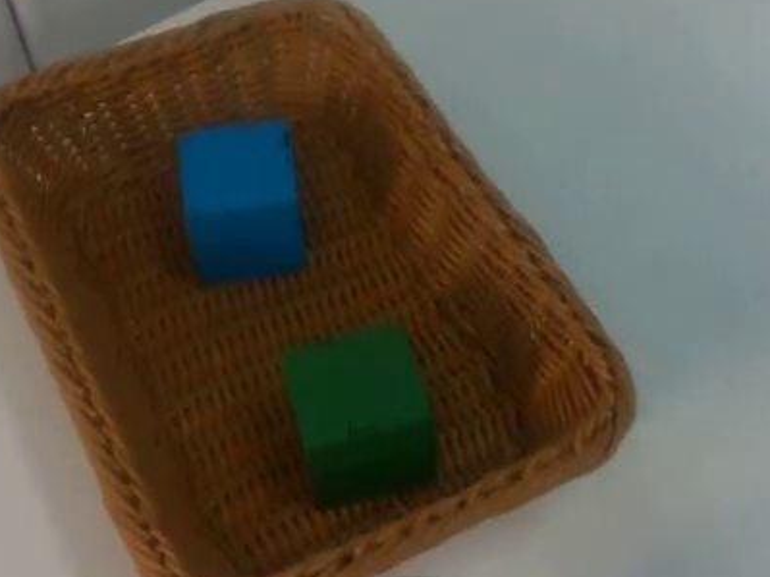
For someone facing the lens head-on, which arm, right or left, could reach the basket at (581, 332) without crossing their body?
A: right
B: left
B
Which way should a virtual pan shift the view, right or left, so that the basket at (581, 332) drifts toward the centre?
A: left
B: right
B
